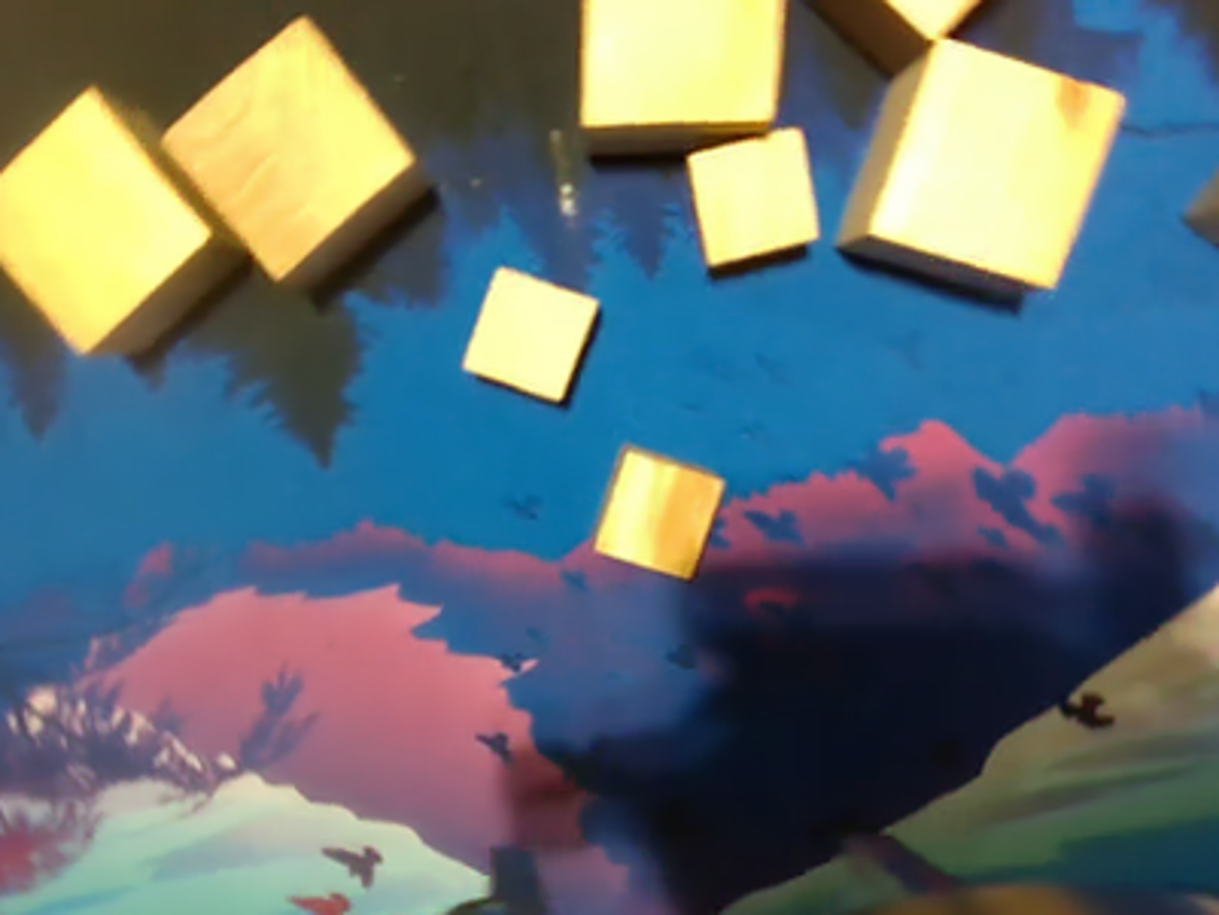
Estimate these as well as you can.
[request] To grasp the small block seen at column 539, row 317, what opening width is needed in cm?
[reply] 3.0 cm.
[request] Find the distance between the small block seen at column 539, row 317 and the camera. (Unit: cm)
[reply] 38.2 cm.
